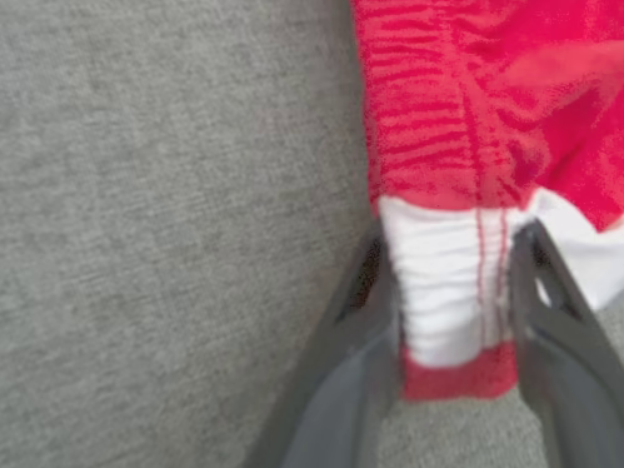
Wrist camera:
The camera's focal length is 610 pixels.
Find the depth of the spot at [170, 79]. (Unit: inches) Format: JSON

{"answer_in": 4.9}

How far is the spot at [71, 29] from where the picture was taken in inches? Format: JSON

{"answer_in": 4.8}

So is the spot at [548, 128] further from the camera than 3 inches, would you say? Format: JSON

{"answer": true}

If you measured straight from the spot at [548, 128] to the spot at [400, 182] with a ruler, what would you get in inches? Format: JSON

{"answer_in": 1.4}

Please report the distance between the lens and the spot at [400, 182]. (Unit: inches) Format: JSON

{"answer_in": 3.8}

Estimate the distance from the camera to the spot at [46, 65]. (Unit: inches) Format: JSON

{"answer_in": 4.7}

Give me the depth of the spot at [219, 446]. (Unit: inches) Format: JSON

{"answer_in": 4.5}

